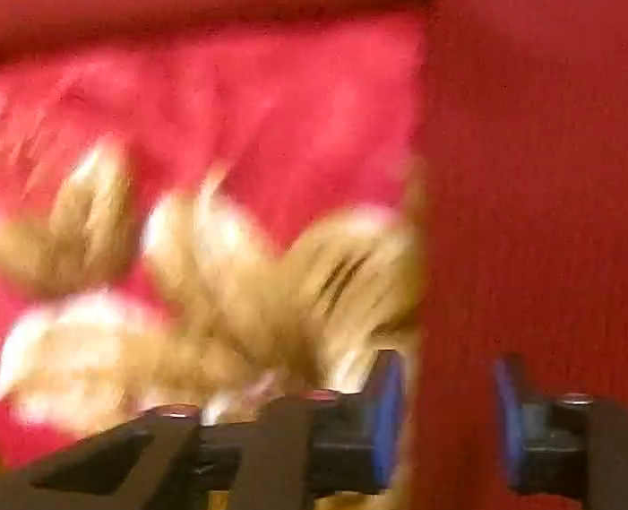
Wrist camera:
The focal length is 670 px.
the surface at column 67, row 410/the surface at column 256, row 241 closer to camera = surface at column 67, row 410
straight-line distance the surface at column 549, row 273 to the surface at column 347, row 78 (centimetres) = 15.3
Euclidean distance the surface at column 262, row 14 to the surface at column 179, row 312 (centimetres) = 19.6
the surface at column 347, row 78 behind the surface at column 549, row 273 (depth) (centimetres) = 9.3
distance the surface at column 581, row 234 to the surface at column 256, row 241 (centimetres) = 13.0
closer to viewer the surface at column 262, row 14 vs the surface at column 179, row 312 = surface at column 179, row 312
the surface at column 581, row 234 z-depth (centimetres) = 25.1
